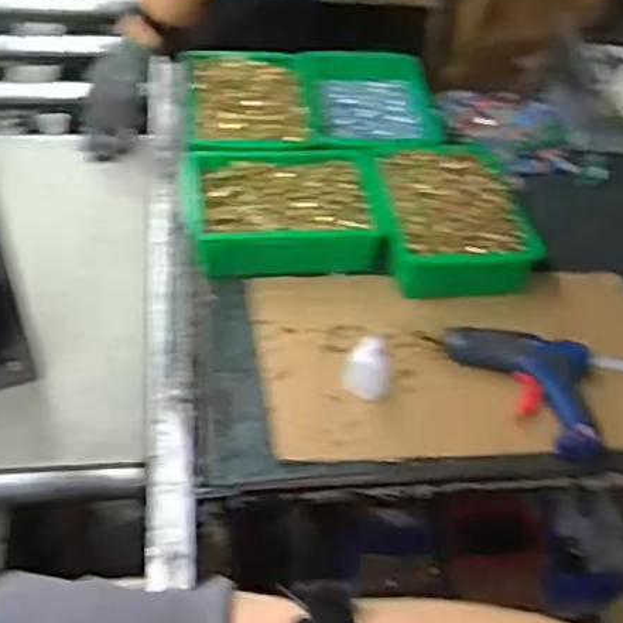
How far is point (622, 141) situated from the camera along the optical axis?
4.442 ft

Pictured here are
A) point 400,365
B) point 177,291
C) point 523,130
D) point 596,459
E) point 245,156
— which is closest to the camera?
point 596,459

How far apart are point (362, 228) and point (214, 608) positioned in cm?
79.4

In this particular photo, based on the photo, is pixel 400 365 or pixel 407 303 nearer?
pixel 400 365

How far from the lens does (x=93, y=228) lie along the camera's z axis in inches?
44.60

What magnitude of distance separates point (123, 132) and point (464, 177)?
0.496 meters

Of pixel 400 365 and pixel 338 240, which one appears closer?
pixel 400 365

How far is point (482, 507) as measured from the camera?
1.202 metres

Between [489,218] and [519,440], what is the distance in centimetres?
31.2

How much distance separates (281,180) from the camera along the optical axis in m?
1.147

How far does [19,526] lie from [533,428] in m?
0.712

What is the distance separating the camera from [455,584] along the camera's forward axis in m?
1.184

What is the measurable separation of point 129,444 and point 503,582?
632 millimetres

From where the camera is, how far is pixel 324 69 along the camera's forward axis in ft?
4.494

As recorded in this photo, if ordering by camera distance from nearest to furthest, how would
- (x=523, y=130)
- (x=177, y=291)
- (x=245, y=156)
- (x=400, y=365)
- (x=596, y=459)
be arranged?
(x=596, y=459), (x=400, y=365), (x=177, y=291), (x=245, y=156), (x=523, y=130)

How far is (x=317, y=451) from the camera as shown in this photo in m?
0.881

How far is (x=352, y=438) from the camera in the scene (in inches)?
35.04

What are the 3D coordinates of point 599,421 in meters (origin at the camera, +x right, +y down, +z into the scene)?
(0.326, 0.125, 0.918)

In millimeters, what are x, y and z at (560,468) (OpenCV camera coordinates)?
(262, 165, 852)

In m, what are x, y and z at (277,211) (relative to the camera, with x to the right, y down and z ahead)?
(-0.045, -0.133, 1.113)

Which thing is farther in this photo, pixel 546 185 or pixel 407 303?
pixel 546 185

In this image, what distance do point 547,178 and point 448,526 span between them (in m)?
0.609

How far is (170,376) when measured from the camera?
95.8 centimetres
